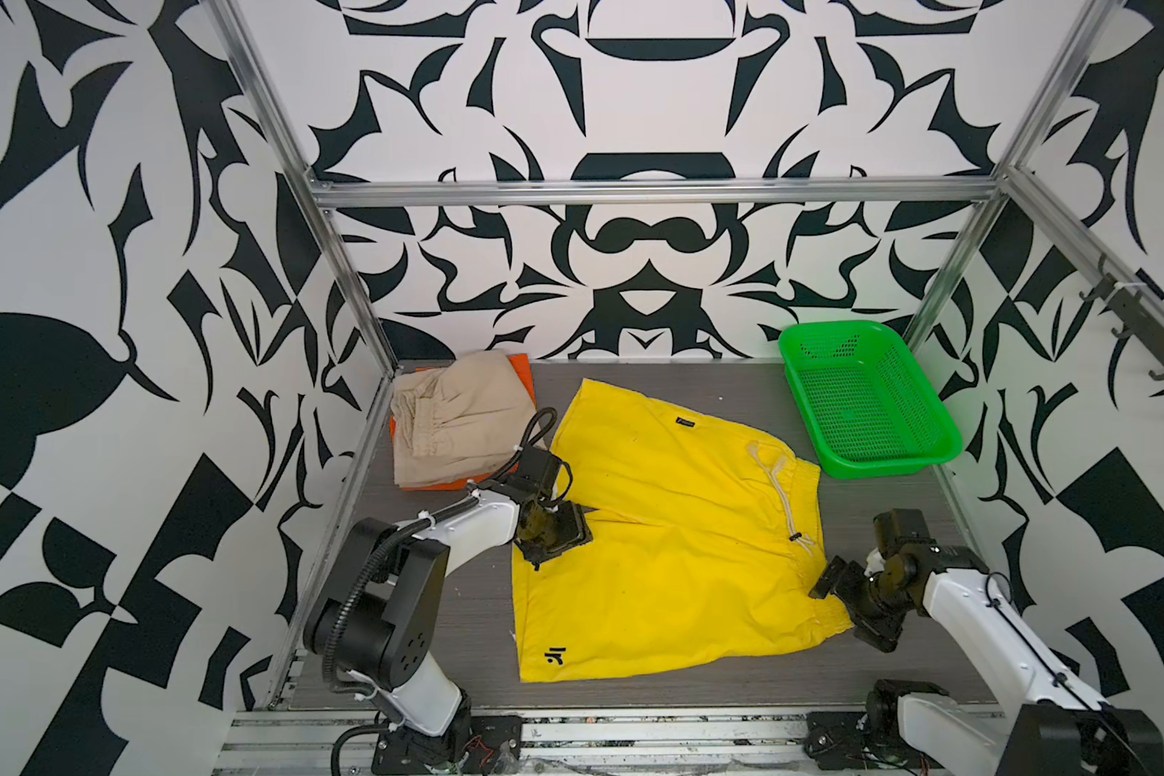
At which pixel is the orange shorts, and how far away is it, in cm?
(521, 361), 124.2 cm
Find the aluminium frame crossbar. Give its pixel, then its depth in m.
(530, 191), 0.971 m
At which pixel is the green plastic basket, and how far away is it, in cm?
(866, 404), 116.2 cm
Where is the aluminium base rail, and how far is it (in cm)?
(252, 750), 76.6 cm
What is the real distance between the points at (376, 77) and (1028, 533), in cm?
128.2
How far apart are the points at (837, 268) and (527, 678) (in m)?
0.960
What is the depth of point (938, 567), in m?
0.595
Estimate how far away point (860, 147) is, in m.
0.923
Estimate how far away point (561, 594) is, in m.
0.890
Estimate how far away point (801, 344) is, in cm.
121.3
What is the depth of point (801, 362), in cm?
121.3
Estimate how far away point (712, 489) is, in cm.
102.3
